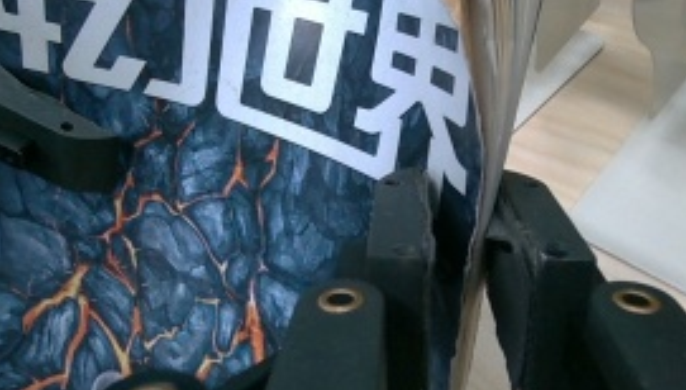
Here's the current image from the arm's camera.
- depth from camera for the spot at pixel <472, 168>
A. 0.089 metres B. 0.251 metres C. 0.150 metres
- A.
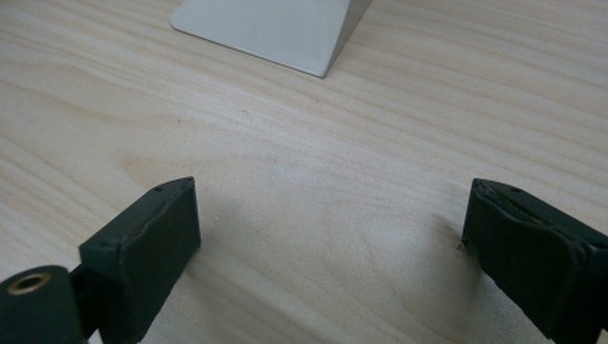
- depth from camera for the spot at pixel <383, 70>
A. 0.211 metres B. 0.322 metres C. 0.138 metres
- C.
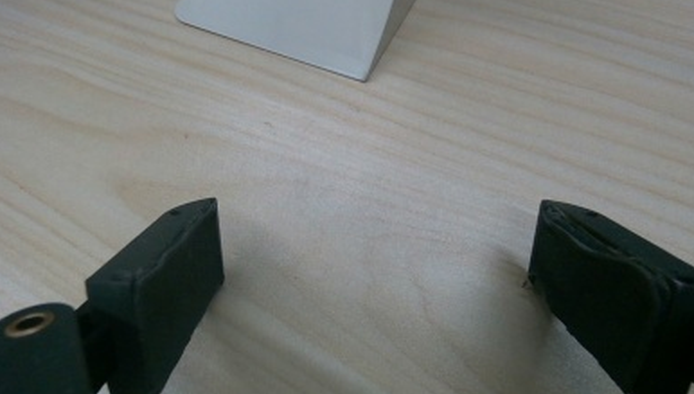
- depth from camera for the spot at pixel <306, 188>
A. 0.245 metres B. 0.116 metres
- B.
